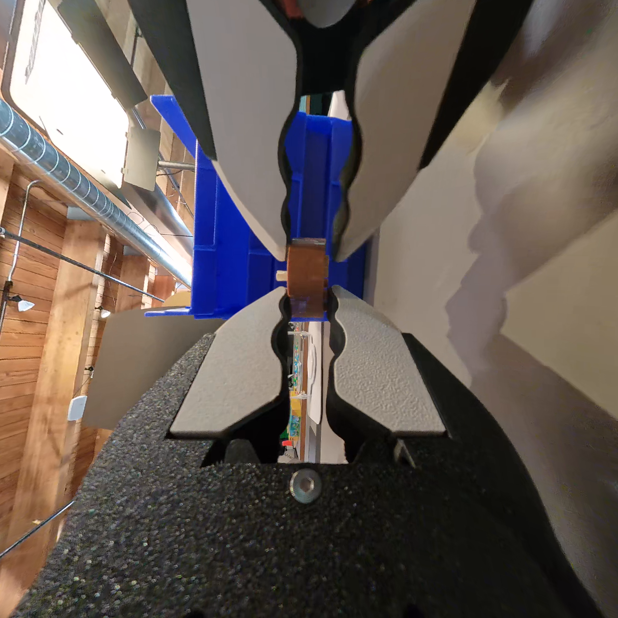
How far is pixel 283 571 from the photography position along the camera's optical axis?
0.040 metres

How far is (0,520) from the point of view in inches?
99.97

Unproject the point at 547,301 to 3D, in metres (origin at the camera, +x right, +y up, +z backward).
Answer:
(0.089, 0.003, -0.097)

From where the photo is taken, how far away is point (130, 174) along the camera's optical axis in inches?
27.30

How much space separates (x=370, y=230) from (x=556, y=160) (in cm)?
7.0

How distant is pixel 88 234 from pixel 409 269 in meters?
4.217

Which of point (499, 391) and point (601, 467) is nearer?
point (601, 467)

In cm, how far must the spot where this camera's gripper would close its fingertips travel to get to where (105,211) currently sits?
341.9

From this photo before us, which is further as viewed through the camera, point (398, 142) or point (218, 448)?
point (398, 142)

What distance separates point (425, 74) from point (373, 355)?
0.268 ft

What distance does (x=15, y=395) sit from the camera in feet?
8.597

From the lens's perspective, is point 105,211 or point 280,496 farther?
point 105,211

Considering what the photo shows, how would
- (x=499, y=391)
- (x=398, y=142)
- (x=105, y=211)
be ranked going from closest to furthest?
(x=398, y=142)
(x=499, y=391)
(x=105, y=211)

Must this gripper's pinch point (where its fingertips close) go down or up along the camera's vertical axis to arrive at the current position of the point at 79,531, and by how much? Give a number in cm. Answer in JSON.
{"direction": "down", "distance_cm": 5.0}

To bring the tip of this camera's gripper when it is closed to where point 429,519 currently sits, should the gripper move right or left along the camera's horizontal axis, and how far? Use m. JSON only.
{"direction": "right", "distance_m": 0.022}

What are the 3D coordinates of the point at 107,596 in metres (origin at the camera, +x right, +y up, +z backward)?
(-0.029, -0.042, -0.038)

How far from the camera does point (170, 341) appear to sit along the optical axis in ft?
2.029

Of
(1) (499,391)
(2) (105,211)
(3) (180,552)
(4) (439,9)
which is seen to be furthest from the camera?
(2) (105,211)

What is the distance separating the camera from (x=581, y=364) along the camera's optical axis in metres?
0.085

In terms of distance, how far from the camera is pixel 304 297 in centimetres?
12.1

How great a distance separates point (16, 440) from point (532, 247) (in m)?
4.246

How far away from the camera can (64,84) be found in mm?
496

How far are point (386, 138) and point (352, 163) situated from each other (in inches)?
0.61

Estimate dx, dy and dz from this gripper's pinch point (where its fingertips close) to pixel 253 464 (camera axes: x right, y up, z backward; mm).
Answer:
(-10, -41, 91)

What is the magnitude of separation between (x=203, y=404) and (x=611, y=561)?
0.125 m

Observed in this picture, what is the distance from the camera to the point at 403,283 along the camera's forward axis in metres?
0.204

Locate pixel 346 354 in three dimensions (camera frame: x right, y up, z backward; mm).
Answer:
(12, -15, -85)
